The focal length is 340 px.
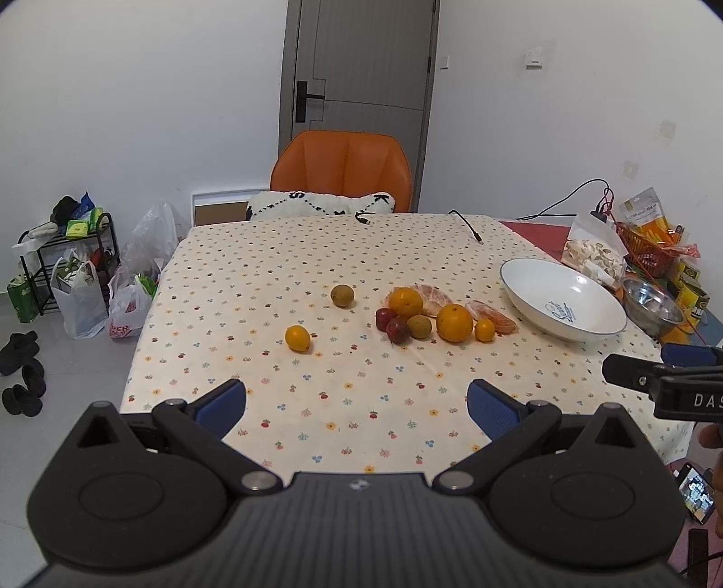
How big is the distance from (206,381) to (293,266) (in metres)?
0.249

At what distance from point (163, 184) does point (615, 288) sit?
6.513 ft

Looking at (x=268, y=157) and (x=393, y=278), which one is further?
(x=268, y=157)

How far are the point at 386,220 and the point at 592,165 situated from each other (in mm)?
827

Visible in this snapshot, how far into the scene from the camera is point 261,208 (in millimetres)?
1014

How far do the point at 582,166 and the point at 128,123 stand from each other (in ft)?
6.919

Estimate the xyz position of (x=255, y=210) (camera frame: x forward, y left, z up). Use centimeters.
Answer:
(101.2, 32.8, 29.2)

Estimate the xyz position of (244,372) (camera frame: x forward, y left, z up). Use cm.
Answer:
(30.1, 10.8, -6.6)

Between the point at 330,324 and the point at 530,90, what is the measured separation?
1.354 metres

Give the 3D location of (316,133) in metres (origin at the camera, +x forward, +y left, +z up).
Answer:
(1.102, 0.153, 0.608)

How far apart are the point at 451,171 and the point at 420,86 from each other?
59.4 cm

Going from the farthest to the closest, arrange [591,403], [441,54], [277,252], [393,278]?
1. [441,54]
2. [277,252]
3. [393,278]
4. [591,403]

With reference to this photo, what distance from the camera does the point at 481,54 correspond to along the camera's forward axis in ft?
4.103

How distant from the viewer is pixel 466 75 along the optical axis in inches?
55.50

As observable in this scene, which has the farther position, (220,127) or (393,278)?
(220,127)

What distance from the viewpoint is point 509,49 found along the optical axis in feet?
3.533

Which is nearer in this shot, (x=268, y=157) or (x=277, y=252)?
(x=277, y=252)

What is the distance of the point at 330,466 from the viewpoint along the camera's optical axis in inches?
8.95

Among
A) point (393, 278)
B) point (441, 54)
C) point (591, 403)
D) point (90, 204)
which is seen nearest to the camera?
point (591, 403)

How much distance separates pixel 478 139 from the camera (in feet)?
4.781

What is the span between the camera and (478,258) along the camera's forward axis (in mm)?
574

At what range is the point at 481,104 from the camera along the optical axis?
136.9 cm

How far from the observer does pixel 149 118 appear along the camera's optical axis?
1.328m
